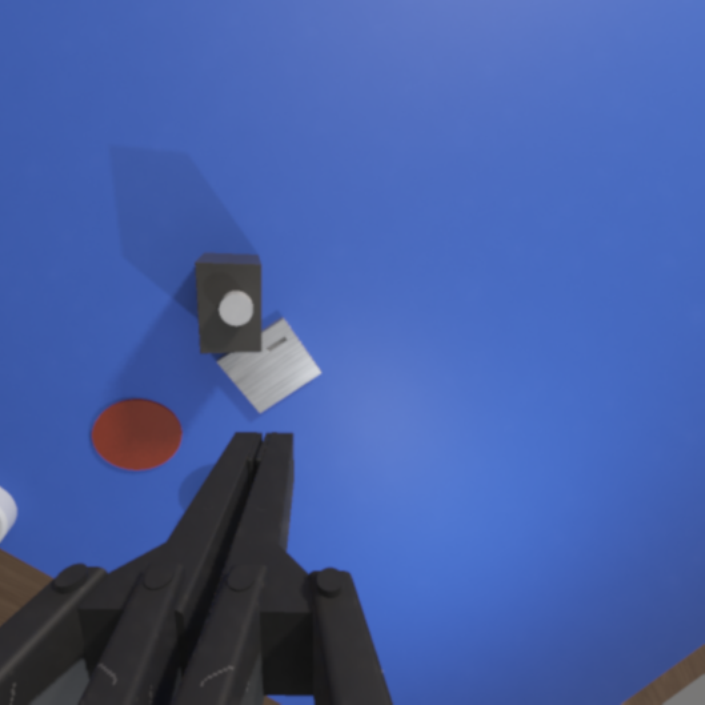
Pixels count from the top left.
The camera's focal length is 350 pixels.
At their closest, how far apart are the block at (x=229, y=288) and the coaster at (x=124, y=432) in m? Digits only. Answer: 0.104
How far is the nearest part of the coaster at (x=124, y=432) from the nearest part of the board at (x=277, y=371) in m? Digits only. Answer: 0.078
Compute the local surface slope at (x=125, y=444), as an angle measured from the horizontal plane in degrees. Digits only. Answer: 0
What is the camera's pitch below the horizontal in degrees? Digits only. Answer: 63
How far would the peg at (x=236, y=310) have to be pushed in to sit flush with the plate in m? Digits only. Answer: 0.014
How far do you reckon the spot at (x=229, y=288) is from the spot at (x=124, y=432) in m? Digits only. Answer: 0.227
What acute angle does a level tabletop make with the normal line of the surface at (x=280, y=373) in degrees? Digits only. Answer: 90
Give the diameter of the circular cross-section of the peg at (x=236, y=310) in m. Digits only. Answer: 0.027
